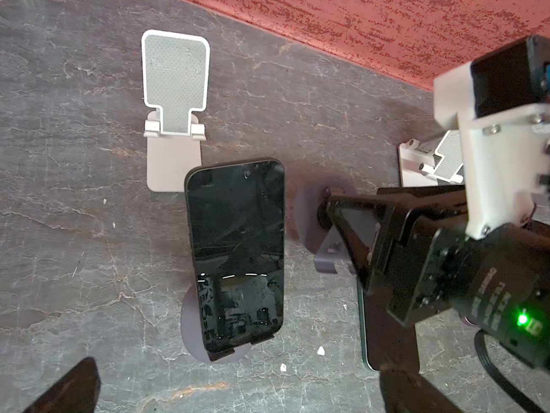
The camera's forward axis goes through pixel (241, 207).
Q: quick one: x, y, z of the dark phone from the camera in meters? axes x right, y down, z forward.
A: (-0.003, -0.009, 0.193)
